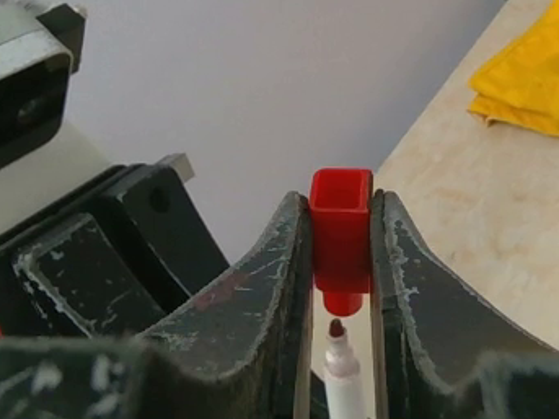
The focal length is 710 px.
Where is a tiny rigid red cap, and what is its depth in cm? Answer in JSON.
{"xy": [339, 189], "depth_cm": 13.9}
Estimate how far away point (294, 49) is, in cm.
84.9
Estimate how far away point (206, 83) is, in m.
0.80
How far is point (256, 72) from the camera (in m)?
0.83
